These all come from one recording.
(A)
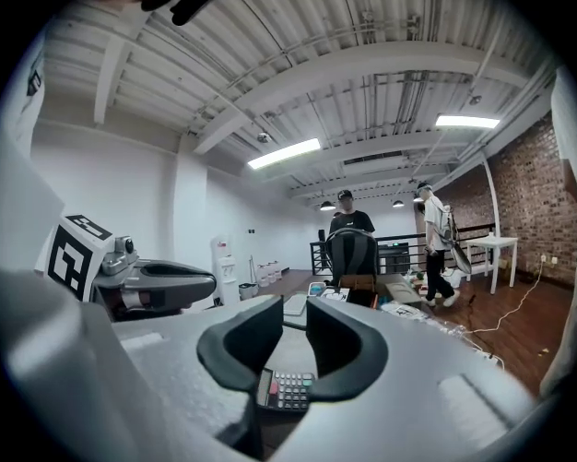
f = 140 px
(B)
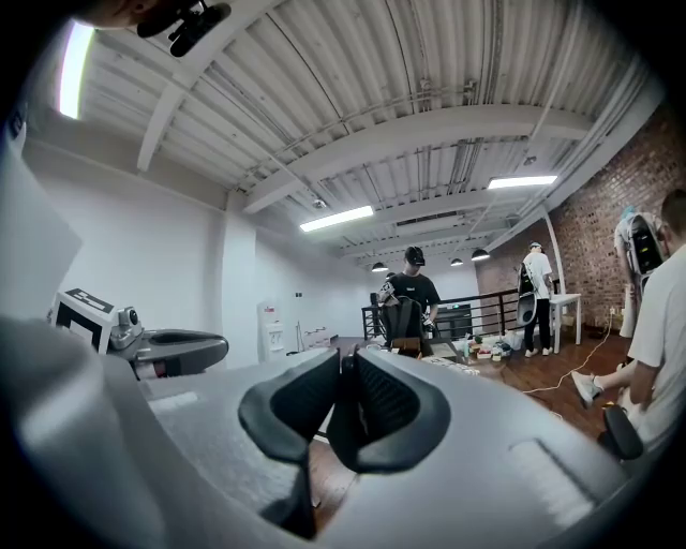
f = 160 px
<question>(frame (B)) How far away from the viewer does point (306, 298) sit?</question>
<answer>About 3.68 meters from the camera.</answer>
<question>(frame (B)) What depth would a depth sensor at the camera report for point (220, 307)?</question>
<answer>I'd say 1.79 meters.</answer>
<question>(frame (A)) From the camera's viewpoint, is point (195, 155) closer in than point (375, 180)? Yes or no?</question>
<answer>yes</answer>
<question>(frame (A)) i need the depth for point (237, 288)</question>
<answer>2.44 meters, roughly.</answer>
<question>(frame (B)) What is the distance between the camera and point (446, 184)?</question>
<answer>Point (446, 184) sits about 2.36 meters away.</answer>
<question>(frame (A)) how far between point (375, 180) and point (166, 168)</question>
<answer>Best guess: 4.88 meters.</answer>
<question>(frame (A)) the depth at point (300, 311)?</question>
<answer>I'd say 0.64 meters.</answer>
